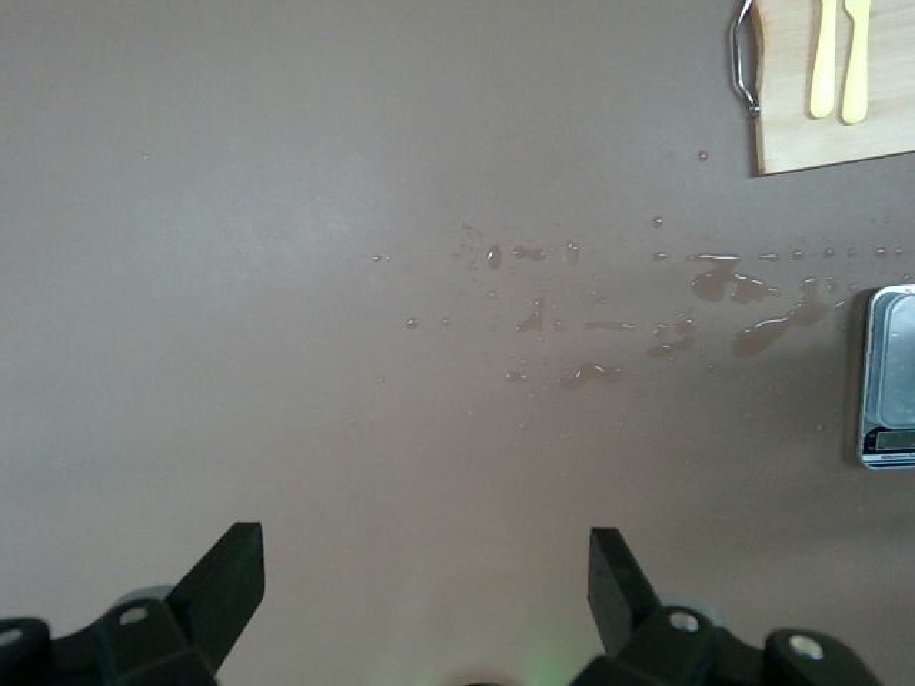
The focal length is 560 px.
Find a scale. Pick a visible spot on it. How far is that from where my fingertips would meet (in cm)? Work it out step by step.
Where the fingertips would meet: pixel (427, 558), depth ≈ 16.4 cm
Scale: pixel (888, 392), depth ≈ 57.3 cm
Ahead = object depth − fingertip depth = 57.3 − 16.4 = 40.9 cm
Right of the fingertips ≈ 45.5 cm
Down from the fingertips ≈ -1.7 cm
Total distance = √(ahead² + right² + down²) = √(40.9² + 45.5² + (-1.7)²) = 61.2 cm
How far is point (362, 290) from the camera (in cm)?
60.4
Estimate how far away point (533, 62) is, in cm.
55.3
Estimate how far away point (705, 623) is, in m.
0.105
